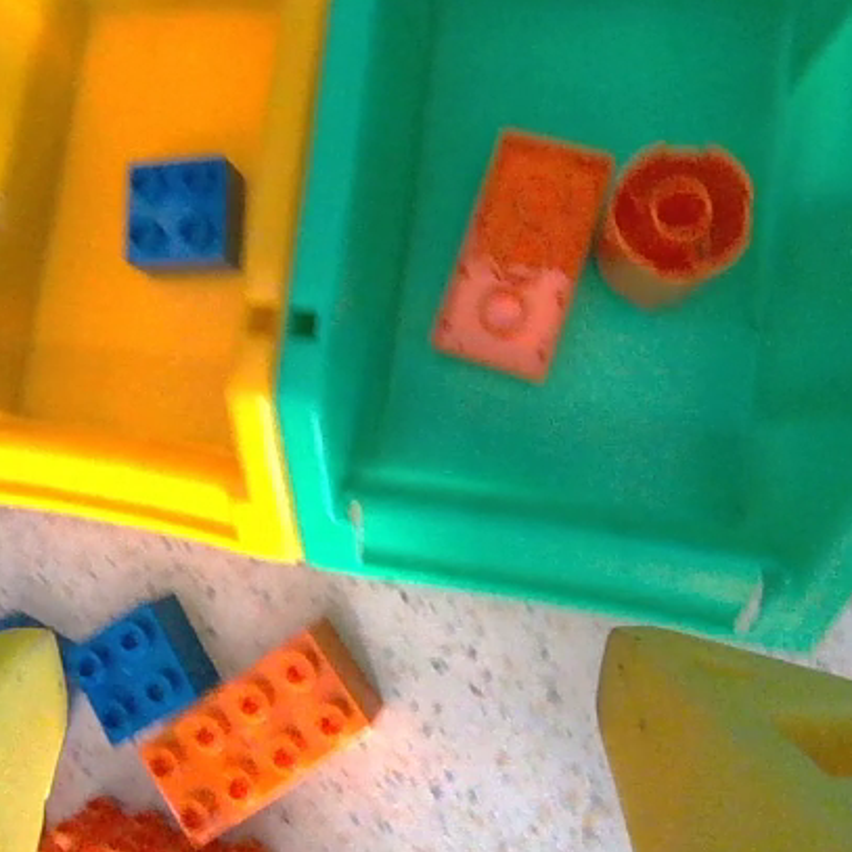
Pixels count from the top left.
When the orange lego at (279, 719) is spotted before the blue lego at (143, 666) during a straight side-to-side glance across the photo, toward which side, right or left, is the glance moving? left
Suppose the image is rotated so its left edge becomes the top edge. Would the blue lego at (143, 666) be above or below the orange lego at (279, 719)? above
